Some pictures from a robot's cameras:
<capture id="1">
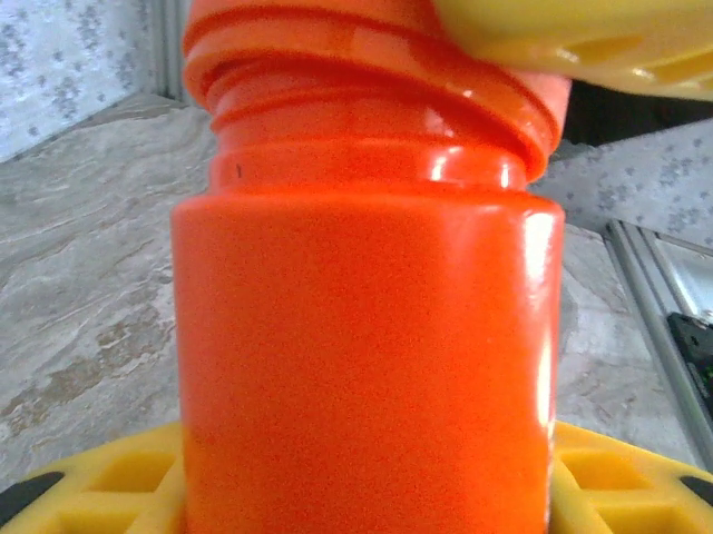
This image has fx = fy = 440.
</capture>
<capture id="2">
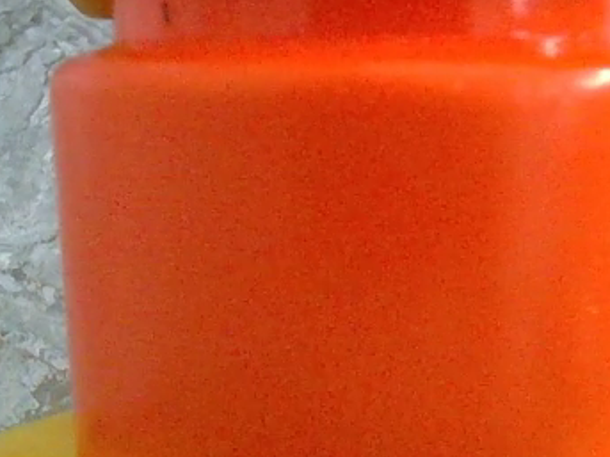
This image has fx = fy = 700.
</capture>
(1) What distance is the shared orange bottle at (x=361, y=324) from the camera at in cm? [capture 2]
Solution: Looks like 5 cm.
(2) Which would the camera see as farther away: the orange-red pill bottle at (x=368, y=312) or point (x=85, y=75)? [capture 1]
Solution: Point (x=85, y=75), by depth.
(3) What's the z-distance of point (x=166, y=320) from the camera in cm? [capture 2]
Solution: Estimated at 5 cm.
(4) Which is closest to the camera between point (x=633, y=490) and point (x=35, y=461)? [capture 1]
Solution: Should be point (x=633, y=490).
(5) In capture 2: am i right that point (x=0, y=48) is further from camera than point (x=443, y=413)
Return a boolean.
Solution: true
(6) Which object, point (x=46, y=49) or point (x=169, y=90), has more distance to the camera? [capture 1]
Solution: Point (x=169, y=90) is deeper.
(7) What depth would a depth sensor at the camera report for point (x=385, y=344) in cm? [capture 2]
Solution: 5 cm from the camera.
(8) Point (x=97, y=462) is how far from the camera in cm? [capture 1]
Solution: I'd estimate 7 cm.
